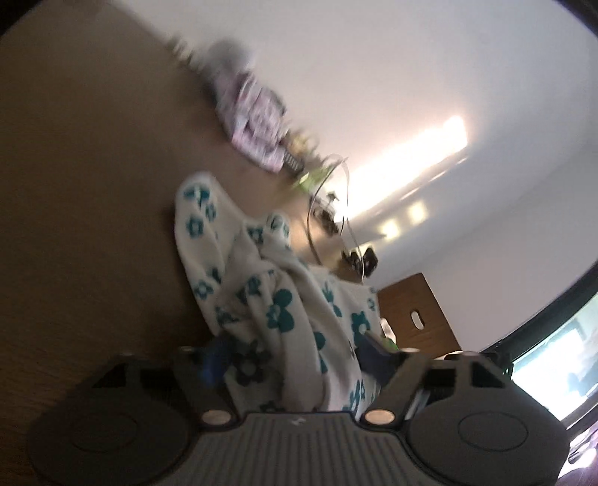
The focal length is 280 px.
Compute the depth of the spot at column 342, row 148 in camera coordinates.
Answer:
0.833 m
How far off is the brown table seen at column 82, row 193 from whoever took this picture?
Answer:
0.133 m
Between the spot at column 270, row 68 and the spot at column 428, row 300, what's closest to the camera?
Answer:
the spot at column 270, row 68
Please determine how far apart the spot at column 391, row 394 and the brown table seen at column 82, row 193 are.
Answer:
0.195 m
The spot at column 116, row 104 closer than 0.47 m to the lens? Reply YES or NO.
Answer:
YES
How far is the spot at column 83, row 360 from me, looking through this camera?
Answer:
0.094 m
